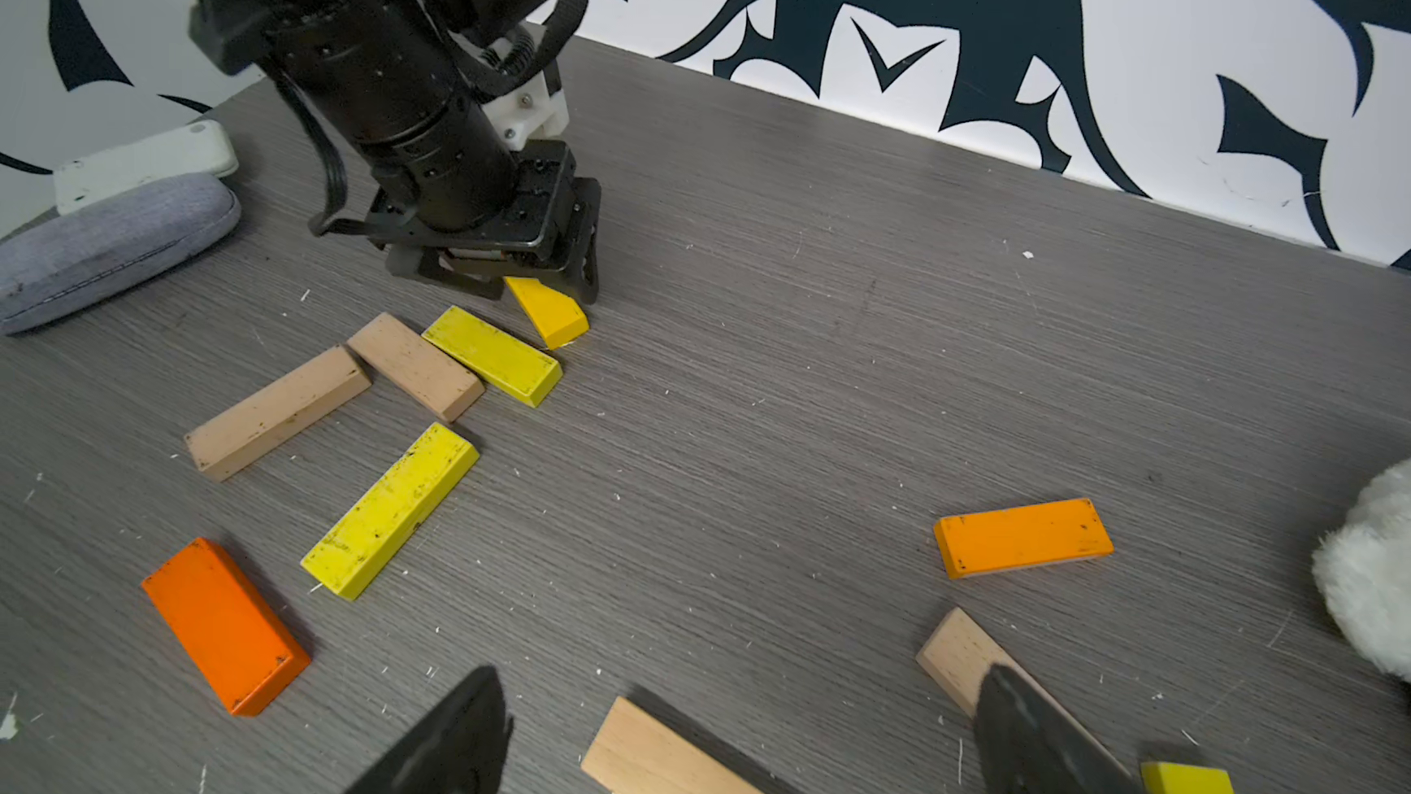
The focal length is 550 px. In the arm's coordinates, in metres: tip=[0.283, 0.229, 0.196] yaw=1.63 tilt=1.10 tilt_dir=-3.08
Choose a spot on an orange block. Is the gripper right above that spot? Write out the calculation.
Orange block: pixel (230, 630)
Spot straight below the gripper: (764, 765)
Gap right in the picture ≈ -0.251 m
Gap up in the picture ≈ 0.047 m
Picture right, in the arm's axes = (cos(yaw), sin(yaw)) = (cos(1.63), sin(1.63)) = (-0.059, 0.998)
Picture up, in the arm's axes = (-sin(yaw), cos(yaw)) = (-0.998, -0.059)
Move = gap right · picture right + gap up · picture up = -0.251 · (-0.059, 0.998) + 0.047 · (-0.998, -0.059) = (-0.032, -0.253) m
Target = tip + move = (0.283, 0.229) + (-0.032, -0.253) = (0.251, -0.024) m
Length of the move = √((-0.032)² + (-0.253)²) = 0.255 m
Lined up (within 0.02 m)? 0.255 ≥ 0.02, so no
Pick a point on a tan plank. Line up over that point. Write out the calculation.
Tan plank: pixel (431, 377)
Spot straight below the gripper: (764, 765)
Gap right in the picture ≈ -0.204 m
Gap up in the picture ≈ 0.185 m
Picture right, in the arm's axes = (cos(yaw), sin(yaw)) = (cos(1.63), sin(1.63)) = (-0.059, 0.998)
Picture up, in the arm's axes = (-sin(yaw), cos(yaw)) = (-0.998, -0.059)
Move = gap right · picture right + gap up · picture up = -0.204 · (-0.059, 0.998) + 0.185 · (-0.998, -0.059) = (-0.173, -0.215) m
Target = tip + move = (0.283, 0.229) + (-0.173, -0.215) = (0.110, 0.014) m
Length of the move = √((-0.173)² + (-0.215)²) = 0.276 m
Lined up already (within 0.02 m)? 0.276 ≥ 0.02, so no
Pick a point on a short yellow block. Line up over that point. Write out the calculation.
Short yellow block: pixel (371, 532)
Spot straight below the gripper: (764, 765)
Gap right in the picture ≈ -0.204 m
Gap up in the picture ≈ 0.093 m
Picture right, in the arm's axes = (cos(yaw), sin(yaw)) = (cos(1.63), sin(1.63)) = (-0.059, 0.998)
Picture up, in the arm's axes = (-sin(yaw), cos(yaw)) = (-0.998, -0.059)
Move = gap right · picture right + gap up · picture up = -0.204 · (-0.059, 0.998) + 0.093 · (-0.998, -0.059) = (-0.081, -0.209) m
Target = tip + move = (0.283, 0.229) + (-0.081, -0.209) = (0.202, 0.020) m
Length of the move = √((-0.081)² + (-0.209)²) = 0.224 m
Lined up already (within 0.02 m)? 0.224 ≥ 0.02, so no
